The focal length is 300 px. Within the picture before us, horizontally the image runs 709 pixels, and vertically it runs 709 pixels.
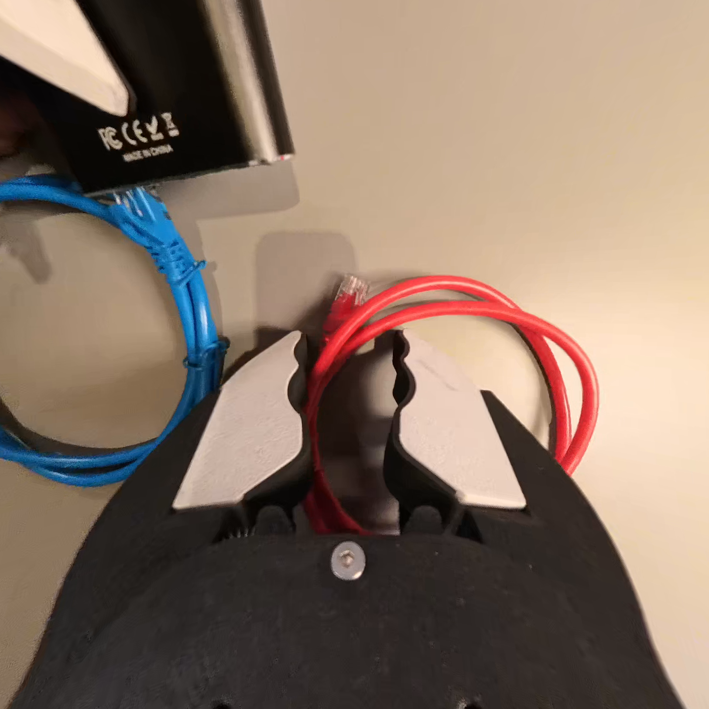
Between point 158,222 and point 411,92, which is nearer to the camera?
point 158,222

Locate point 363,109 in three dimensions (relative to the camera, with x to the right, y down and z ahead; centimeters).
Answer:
(0.4, -11.4, 13.8)

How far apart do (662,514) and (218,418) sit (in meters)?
0.22

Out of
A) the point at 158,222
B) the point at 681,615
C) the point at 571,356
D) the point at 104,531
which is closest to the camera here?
the point at 104,531

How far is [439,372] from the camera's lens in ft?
0.33

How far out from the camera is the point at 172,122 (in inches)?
3.07

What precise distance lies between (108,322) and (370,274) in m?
0.13

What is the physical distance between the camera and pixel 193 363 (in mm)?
131

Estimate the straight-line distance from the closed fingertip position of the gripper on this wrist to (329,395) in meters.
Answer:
0.03

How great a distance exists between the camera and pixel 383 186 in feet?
0.46

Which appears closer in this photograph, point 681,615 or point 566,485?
point 566,485

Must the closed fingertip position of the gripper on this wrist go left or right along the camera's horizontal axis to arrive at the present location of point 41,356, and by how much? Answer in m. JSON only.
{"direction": "left", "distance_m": 0.156}

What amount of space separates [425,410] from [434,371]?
20 millimetres

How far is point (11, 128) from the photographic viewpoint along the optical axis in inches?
4.67

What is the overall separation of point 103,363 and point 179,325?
4.4 centimetres

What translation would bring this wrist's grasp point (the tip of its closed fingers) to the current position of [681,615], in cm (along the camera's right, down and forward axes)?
(17.2, 14.5, 1.1)

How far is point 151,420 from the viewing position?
0.15 meters

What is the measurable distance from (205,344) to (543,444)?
0.17 meters

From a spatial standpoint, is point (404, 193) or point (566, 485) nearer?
point (566, 485)

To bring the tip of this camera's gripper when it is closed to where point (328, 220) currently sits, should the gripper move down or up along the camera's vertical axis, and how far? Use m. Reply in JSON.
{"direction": "up", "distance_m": 0.056}

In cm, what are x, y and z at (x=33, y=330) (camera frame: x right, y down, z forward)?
(-16.0, -1.2, 14.8)

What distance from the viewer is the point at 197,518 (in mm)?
60

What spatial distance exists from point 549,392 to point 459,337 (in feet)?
0.17

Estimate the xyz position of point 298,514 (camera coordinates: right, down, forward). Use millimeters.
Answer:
(-29, 83, 155)

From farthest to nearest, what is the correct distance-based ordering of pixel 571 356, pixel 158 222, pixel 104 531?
pixel 571 356, pixel 158 222, pixel 104 531

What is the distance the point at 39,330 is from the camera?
0.486 feet

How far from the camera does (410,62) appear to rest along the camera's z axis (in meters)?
0.14
